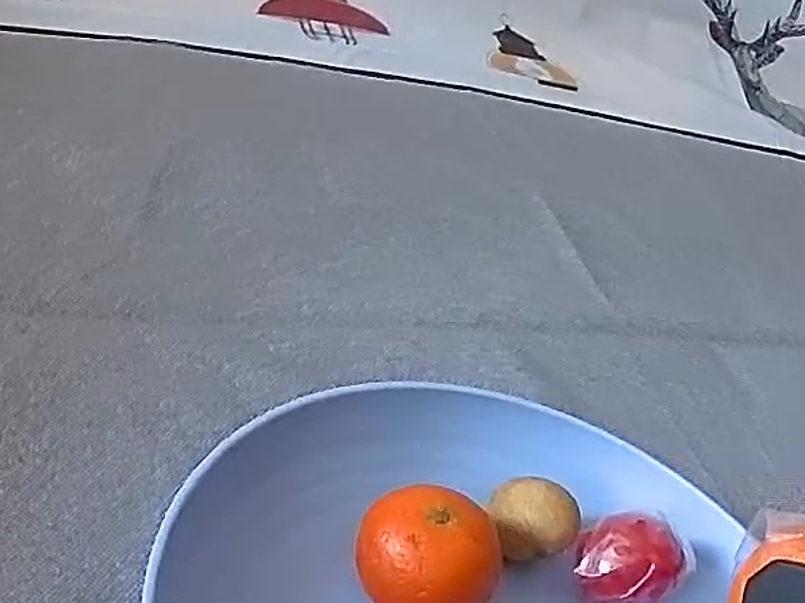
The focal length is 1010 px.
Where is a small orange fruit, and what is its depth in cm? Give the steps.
Pixel: (425, 549)
Edges: (358, 528), (497, 583)
Size in pixels = sqrt((497 - 358)**2 + (583 - 528)**2) = 149 px
Actual size ~ 3.8 cm
Distance = focal length * actual size / size in pixels = 1010 * 3.8 / 149 = 25.8 cm
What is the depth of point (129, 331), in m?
0.299
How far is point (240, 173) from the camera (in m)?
0.388
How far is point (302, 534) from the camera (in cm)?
26.0
